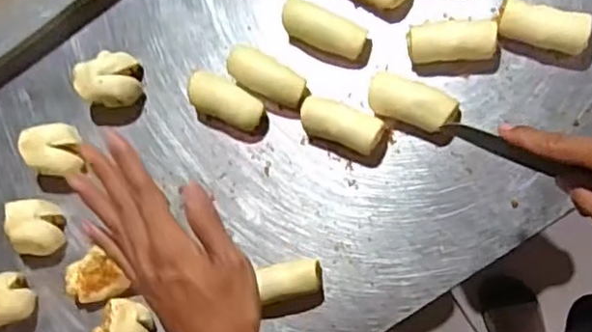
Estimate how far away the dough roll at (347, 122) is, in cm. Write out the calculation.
Edges: (299, 110), (382, 141)
True size ≈ 8.5 cm
Size in pixels = √((382 - 299)² + (141 - 110)²) = 89 px
Focal length ≈ 650 px
Distance = focal length · true size / size in pixels = 650 · 8.5 / 89 = 62.1 cm
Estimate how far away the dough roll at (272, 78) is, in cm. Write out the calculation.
Edges: (228, 54), (303, 100)
True size ≈ 8.6 cm
Size in pixels = √((303 - 228)² + (100 - 54)²) = 88 px
Distance = focal length · true size / size in pixels = 650 · 8.6 / 88 = 63.5 cm
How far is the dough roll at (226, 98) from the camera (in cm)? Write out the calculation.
Edges: (187, 85), (265, 118)
True size ≈ 8.3 cm
Size in pixels = √((265 - 187)² + (118 - 85)²) = 85 px
Distance = focal length · true size / size in pixels = 650 · 8.3 / 85 = 63.5 cm
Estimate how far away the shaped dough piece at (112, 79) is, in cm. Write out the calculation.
Edges: (72, 79), (142, 79)
True size ≈ 7.0 cm
Size in pixels = 142 - 72 = 70 px
Distance = focal length · true size / size in pixels = 650 · 7.0 / 70 = 65.0 cm
